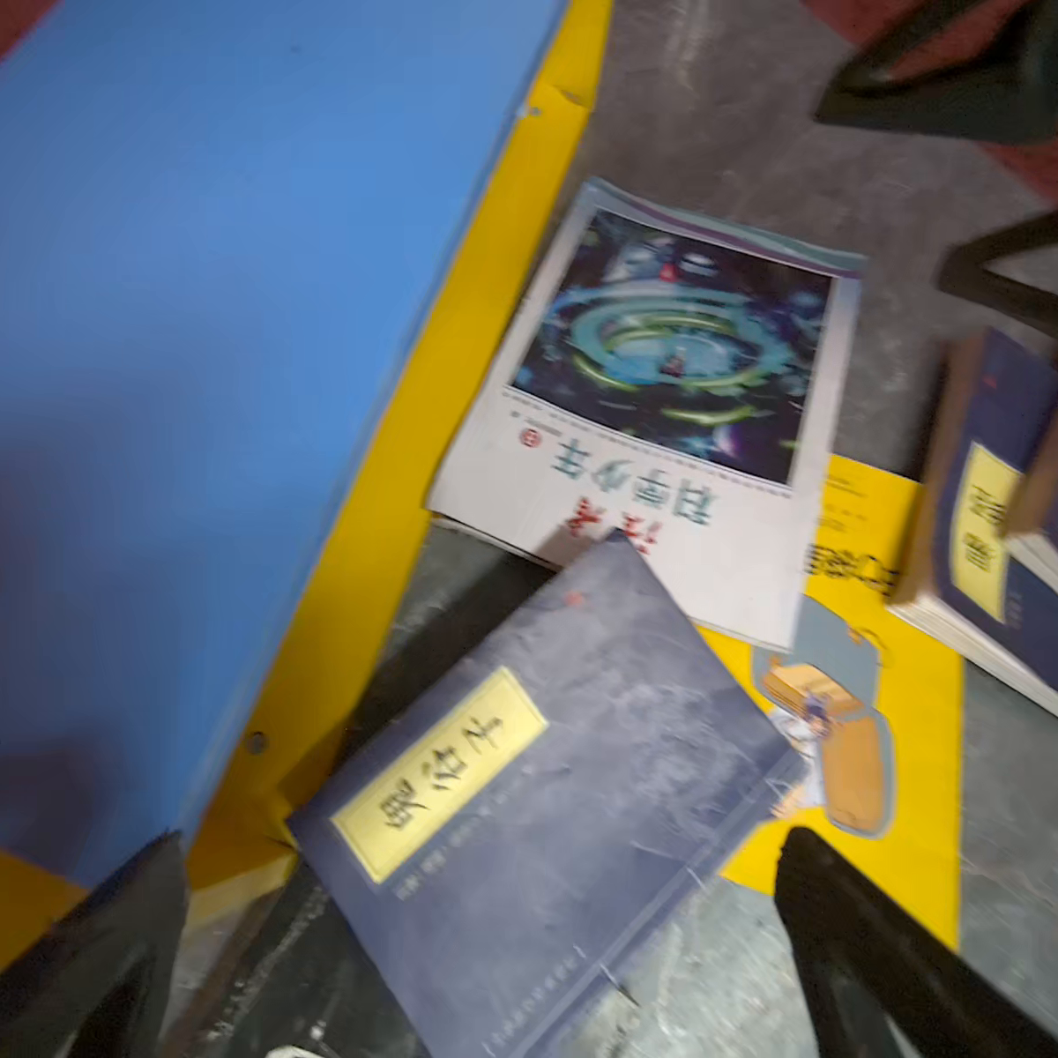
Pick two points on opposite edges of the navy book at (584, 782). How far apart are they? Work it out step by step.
Real size: about 18.4 cm
Endpoints: (378, 966), (720, 662)
Apparent size = sqrt((720 - 378)^2 + (966 - 662)^2) = 458 px
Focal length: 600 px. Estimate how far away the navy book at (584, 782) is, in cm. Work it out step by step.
Depth = focal length * real size / apparent size = 600 * 18.4 / 458 = 24.1 cm
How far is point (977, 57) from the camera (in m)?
0.136
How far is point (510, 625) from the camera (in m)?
0.264
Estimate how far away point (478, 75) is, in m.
0.230
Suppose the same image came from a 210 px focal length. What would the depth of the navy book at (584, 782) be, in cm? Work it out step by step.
Depth = focal length * real size / apparent size = 210 * 18.4 / 458 = 8.4 cm
